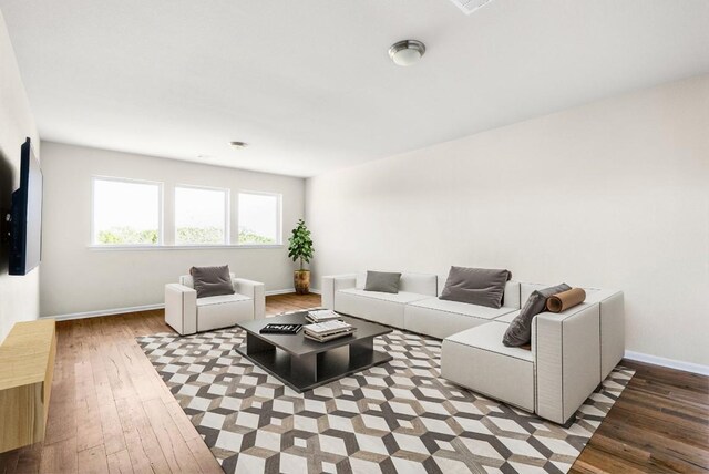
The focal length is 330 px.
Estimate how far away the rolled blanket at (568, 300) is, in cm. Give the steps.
Edge pixels: (546, 307), (586, 293)
True span ~ 28.9 cm
Apparent span = sqrt((586 - 546)**2 + (307 - 293)**2) = 42 px
Distance = focal length * true span / apparent span = 330 * 28.9 / 42 = 227.1 cm
